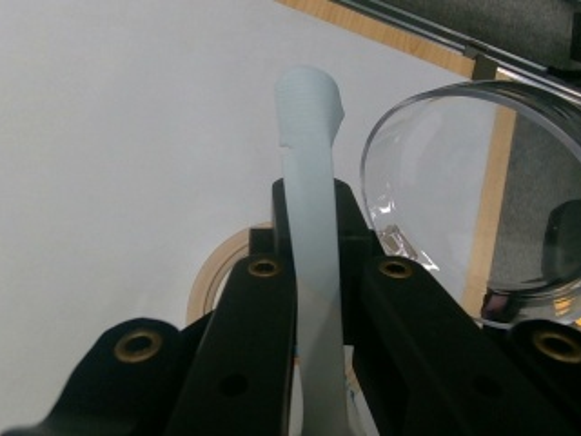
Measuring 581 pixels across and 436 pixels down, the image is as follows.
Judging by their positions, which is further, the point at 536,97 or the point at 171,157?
the point at 171,157

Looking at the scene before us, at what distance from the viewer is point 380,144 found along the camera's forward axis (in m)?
0.13

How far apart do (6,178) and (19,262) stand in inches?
2.14

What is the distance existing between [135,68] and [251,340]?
268mm

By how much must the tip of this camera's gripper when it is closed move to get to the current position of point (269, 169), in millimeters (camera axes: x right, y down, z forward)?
(-22, -35, 160)

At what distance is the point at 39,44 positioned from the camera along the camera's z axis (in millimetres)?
266

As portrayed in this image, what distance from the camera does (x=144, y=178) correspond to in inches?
10.03

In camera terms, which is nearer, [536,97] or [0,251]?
[536,97]

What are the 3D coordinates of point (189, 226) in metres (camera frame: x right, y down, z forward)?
(-0.065, 0.005, 0.252)

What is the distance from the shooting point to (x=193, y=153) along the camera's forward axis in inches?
10.44

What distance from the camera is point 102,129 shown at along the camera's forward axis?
0.26 meters

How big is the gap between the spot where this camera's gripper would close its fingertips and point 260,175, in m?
0.16

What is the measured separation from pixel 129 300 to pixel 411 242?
16.8 cm

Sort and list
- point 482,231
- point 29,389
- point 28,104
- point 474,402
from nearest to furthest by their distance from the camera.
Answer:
point 474,402 < point 29,389 < point 28,104 < point 482,231

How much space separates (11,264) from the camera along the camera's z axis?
0.23 metres

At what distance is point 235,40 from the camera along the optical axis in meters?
0.29

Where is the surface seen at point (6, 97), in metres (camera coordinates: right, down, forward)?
(-0.187, -0.079, 0.253)

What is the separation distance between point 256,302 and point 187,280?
18.4 cm

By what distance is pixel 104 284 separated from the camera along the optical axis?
0.767ft

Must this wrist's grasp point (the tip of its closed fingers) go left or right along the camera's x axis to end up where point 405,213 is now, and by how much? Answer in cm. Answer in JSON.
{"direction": "right", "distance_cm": 3.6}

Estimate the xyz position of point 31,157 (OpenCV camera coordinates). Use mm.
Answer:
(-165, -39, 245)

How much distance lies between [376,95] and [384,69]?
2.5 centimetres

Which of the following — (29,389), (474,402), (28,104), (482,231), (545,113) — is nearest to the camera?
(474,402)

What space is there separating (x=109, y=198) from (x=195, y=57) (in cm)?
12.0

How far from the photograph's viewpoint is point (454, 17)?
116.3cm

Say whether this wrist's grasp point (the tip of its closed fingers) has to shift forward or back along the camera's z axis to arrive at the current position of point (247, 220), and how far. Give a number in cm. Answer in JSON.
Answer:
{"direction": "forward", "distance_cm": 14.8}

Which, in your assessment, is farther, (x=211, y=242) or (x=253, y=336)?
(x=211, y=242)
